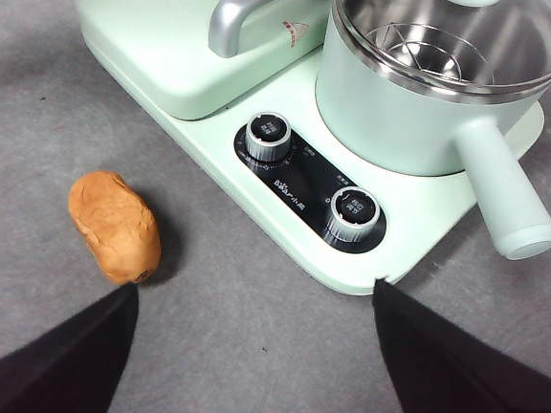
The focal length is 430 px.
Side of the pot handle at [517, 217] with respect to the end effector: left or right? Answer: Right.
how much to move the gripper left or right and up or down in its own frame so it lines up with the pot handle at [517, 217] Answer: The gripper should go 0.141 m to the right and 0.026 m down.
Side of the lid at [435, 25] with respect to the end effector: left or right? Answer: Right.
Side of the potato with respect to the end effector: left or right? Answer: Left.
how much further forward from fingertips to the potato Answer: About 0.173 m, forward only.
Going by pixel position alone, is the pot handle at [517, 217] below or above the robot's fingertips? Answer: In the image, the pot handle at [517, 217] is above the robot's fingertips.
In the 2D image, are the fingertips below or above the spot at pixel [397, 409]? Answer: In the 2D image, the fingertips are above the spot at pixel [397, 409].
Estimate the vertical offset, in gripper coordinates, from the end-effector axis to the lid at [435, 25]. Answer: The TCP, moving up or down in the gripper's frame to center on the lid at [435, 25], needs to go 0.071 m up.
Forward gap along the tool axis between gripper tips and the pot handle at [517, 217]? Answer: Around 0.110 m to go.
